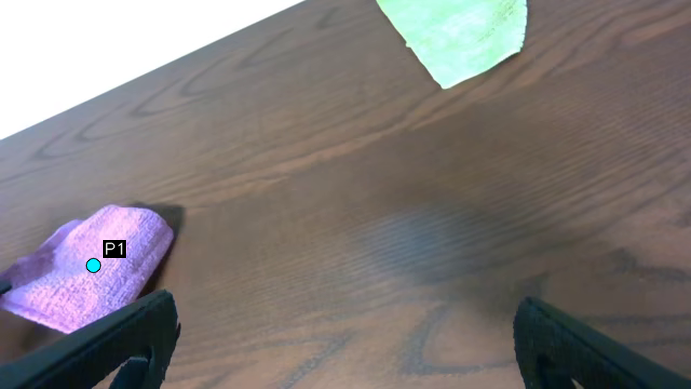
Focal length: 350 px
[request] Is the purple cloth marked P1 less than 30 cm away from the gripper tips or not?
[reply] No.
